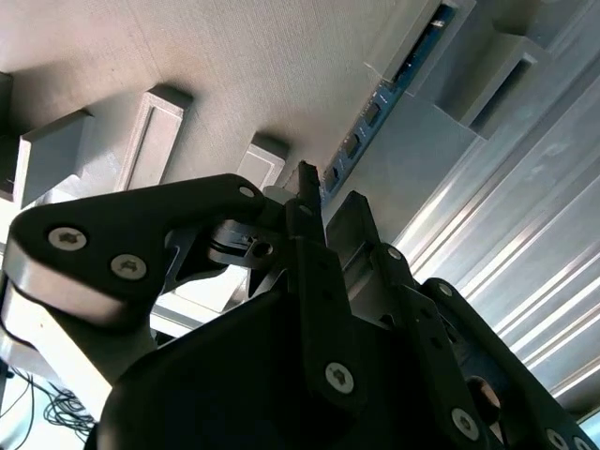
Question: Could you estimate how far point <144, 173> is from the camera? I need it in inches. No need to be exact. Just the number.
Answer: 7

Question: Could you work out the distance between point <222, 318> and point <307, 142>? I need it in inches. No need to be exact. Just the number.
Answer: 4

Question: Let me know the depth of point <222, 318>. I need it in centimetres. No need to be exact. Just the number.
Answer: 8

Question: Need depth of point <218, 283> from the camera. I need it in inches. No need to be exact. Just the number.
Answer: 9

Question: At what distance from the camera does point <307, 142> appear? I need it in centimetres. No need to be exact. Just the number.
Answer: 17

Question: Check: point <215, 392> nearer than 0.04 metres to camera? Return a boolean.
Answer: False

